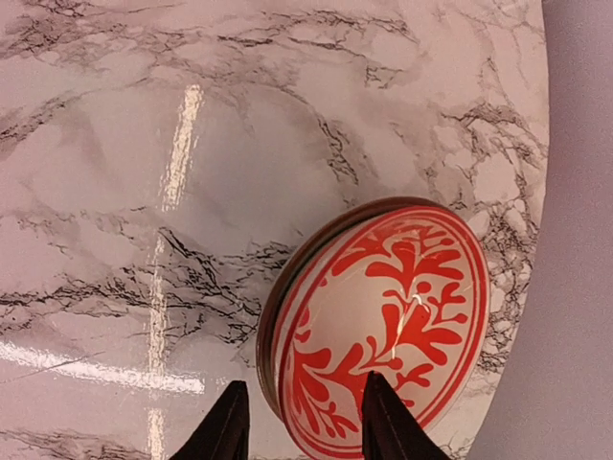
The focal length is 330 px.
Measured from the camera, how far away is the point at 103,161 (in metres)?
0.148

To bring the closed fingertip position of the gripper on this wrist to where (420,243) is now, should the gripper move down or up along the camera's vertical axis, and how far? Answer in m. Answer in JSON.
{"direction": "up", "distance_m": 0.044}

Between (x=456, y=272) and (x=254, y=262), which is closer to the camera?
(x=456, y=272)

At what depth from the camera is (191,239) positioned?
165 millimetres

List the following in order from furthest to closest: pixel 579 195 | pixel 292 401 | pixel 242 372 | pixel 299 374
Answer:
pixel 579 195 > pixel 242 372 > pixel 299 374 > pixel 292 401

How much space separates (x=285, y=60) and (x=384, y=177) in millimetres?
89

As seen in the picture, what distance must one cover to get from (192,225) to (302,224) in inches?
2.33

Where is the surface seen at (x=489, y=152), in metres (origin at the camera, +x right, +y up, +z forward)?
(0.145, 0.056, 0.218)

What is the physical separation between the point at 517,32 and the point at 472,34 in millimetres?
72

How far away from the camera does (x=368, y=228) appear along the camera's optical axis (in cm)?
11.2

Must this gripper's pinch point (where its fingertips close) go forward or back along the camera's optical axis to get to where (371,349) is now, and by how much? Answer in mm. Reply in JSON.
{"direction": "forward", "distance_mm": 72}

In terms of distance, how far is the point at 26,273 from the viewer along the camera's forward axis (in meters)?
0.139

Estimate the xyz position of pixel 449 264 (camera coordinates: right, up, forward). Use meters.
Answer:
(0.073, -0.018, 0.148)

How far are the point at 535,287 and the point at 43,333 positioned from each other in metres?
0.383

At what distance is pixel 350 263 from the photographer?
0.150m

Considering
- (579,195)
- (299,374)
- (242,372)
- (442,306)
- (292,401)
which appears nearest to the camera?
(292,401)

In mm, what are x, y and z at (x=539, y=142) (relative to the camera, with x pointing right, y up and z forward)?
(218, 77, 237)

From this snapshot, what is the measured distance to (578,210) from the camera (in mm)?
230

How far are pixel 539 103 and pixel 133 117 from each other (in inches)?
12.78

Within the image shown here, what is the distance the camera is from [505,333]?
24.7 centimetres

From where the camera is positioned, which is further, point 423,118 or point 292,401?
point 423,118

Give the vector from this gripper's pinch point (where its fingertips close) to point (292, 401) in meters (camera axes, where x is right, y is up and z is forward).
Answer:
(-0.003, -0.013, 0.019)

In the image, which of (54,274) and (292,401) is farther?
(54,274)

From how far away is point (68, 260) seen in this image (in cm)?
14.6

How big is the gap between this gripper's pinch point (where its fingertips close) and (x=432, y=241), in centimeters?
8.9

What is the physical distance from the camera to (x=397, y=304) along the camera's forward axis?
0.168 metres

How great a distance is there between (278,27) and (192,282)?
0.491 feet
